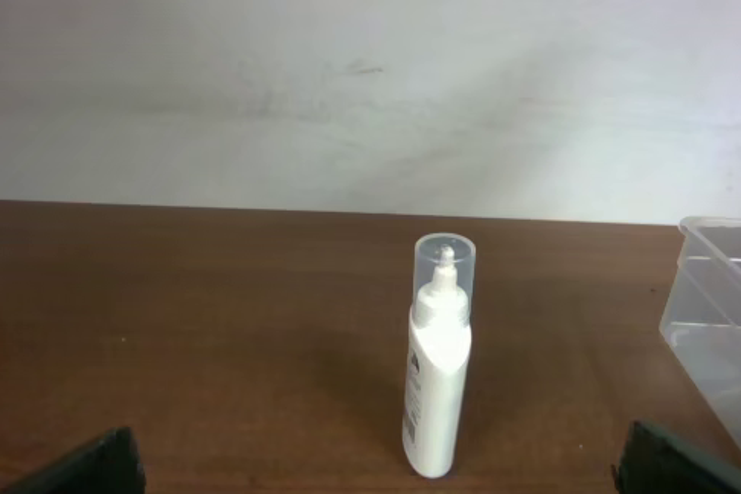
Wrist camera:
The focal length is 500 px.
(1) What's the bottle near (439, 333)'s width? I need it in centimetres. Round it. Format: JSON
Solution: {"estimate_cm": 3}
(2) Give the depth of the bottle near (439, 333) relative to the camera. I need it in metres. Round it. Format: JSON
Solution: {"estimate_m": 0.24}
